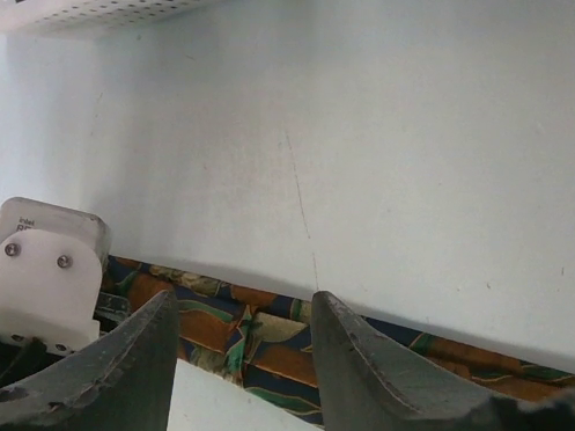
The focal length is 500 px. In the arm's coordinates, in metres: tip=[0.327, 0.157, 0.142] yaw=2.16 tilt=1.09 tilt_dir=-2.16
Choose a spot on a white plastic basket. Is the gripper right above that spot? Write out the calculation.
White plastic basket: pixel (130, 4)
Going straight down, the gripper lands at: (402, 290)
Error right in the image ≈ -0.148 m
Error up in the image ≈ 0.182 m
Image right, in the arm's axes = (cos(yaw), sin(yaw)) = (cos(2.16), sin(2.16)) = (-0.556, 0.831)
Image up, in the arm's axes = (-sin(yaw), cos(yaw)) = (-0.831, -0.556)
Move = error right * image right + error up * image up = -0.148 * (-0.556, 0.831) + 0.182 * (-0.831, -0.556) = (-0.069, -0.224) m
Goal = tip + move = (0.327, 0.157) + (-0.069, -0.224) = (0.258, -0.067) m
Length of the move = sqrt((-0.069)^2 + (-0.224)^2) = 0.234 m
Lined up (within 0.02 m)? 0.234 >= 0.02, so no
